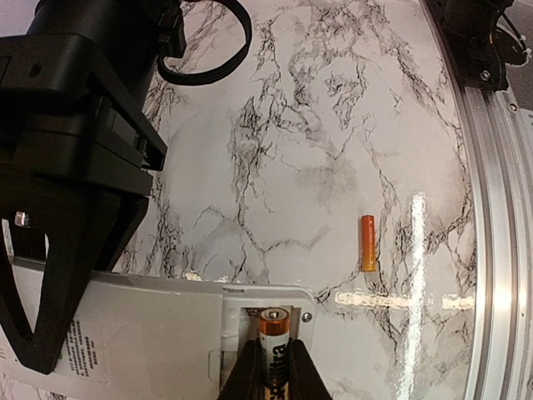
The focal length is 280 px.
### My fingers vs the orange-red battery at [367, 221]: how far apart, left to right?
Right: 7.3 centimetres

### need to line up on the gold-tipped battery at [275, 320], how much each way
Right: 0.0 centimetres and up: 2.2 centimetres

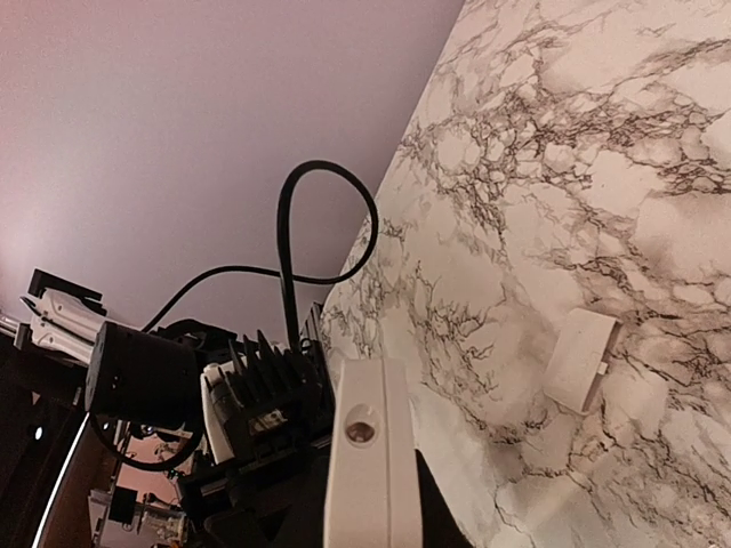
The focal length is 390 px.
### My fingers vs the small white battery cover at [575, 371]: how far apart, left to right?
Right: 11.8 centimetres

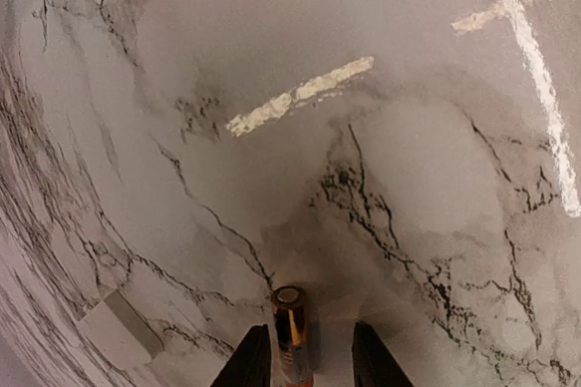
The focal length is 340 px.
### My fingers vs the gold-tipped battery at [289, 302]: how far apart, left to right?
Left: 0.6 centimetres

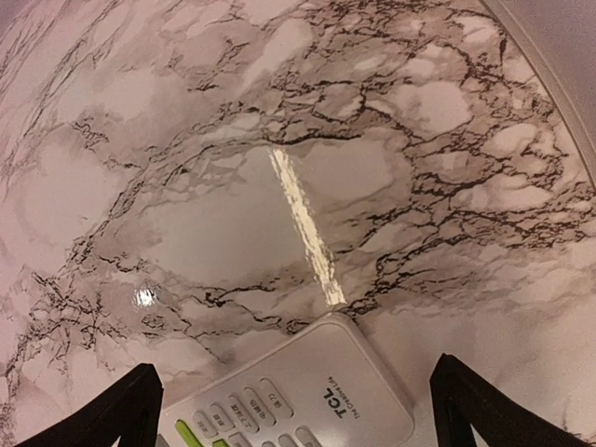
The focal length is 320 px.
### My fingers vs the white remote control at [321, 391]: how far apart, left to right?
Right: 0.9 centimetres

